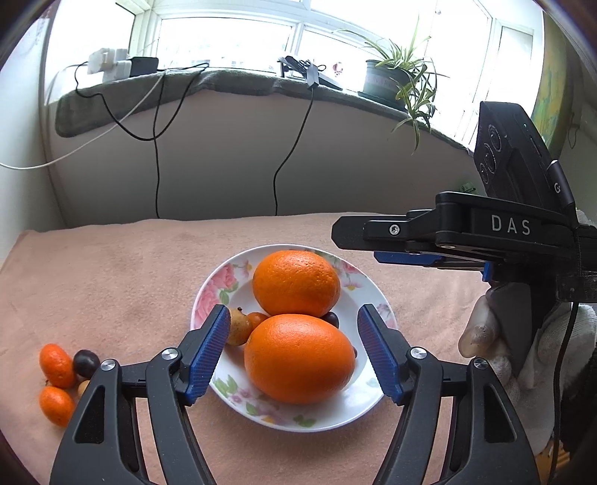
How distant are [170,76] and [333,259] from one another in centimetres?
37.0

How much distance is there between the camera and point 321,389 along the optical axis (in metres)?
0.12

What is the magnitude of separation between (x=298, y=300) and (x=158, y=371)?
4.40 inches

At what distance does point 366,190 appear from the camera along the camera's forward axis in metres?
0.53

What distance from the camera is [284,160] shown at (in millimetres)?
403

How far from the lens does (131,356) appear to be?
0.467 feet

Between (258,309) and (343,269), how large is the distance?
0.10 meters

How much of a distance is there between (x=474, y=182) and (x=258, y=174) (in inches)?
32.53

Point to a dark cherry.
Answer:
(86,364)

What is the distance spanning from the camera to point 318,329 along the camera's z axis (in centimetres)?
13.7

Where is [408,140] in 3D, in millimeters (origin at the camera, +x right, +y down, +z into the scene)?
(279, -263, 469)

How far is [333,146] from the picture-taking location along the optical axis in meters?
0.42

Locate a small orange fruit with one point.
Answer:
(258, 319)

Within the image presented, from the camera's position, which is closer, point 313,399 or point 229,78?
point 313,399

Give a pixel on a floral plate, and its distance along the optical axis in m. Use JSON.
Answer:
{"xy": [358, 406], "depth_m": 0.133}

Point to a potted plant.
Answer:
[395,82]

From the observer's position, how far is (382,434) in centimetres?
13.2

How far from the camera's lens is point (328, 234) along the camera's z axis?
0.32 m

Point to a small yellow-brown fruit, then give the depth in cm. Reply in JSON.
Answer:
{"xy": [237, 325], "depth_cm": 15.5}

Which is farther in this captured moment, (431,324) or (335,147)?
(335,147)

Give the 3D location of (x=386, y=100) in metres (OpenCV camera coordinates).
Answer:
(0.221, -0.352, 0.431)

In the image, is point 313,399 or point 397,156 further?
point 397,156
